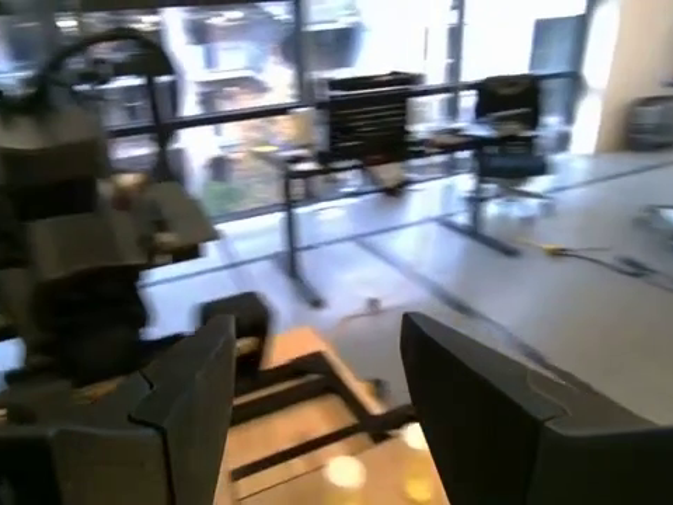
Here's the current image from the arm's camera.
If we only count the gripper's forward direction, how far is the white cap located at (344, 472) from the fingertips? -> 14.8 cm
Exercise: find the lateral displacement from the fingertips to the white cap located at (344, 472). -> Right 3.2 cm
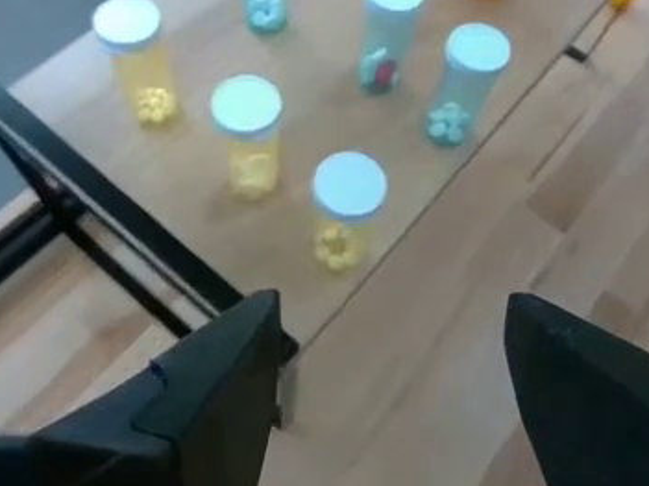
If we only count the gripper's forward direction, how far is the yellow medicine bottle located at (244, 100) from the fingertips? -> 13.3 cm
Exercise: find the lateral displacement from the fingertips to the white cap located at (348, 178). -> Left 1.1 cm
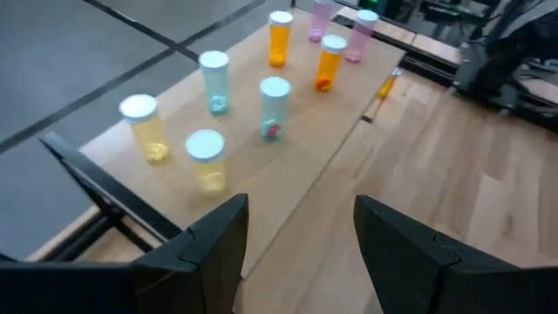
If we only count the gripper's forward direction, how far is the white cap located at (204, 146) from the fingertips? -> 9.3 cm
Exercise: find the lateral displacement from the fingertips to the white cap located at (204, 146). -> Left 6.4 cm
